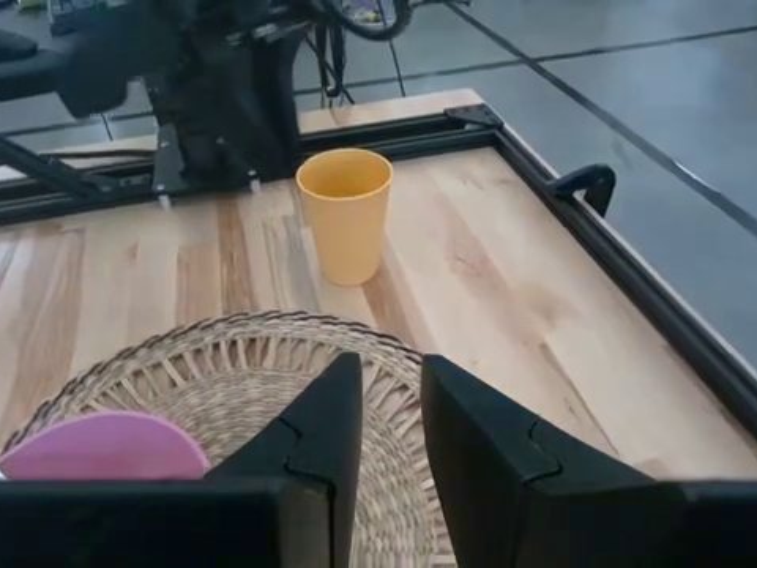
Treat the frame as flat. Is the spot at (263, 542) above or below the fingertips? below
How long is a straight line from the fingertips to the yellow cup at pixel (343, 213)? around 319 millimeters
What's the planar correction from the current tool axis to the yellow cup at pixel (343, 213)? left 9 millimeters; down 35 millimeters
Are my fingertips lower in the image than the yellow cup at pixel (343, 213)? yes
